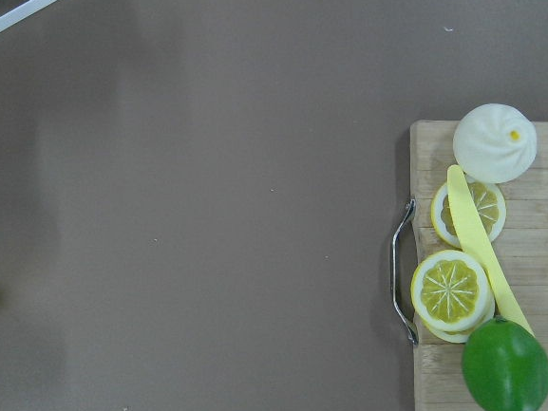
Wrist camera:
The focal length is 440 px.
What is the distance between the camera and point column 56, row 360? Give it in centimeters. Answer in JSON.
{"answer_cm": 33.8}

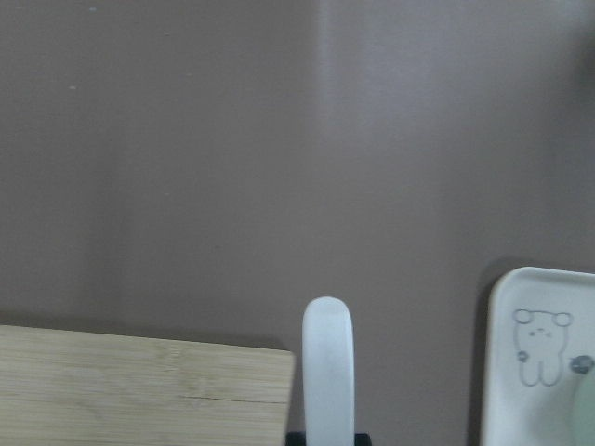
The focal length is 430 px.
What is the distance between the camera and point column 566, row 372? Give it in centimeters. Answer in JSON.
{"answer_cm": 37.0}

